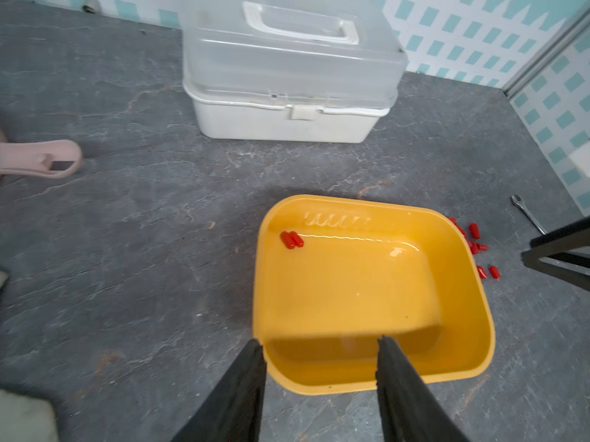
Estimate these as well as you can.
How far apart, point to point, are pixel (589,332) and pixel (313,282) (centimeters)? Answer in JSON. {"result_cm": 44.3}
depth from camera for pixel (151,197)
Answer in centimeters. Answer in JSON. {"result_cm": 29.1}
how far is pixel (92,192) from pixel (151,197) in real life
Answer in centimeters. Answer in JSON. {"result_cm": 5.5}
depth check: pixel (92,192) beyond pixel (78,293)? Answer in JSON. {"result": true}
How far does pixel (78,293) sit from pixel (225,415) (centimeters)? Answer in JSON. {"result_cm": 24.9}
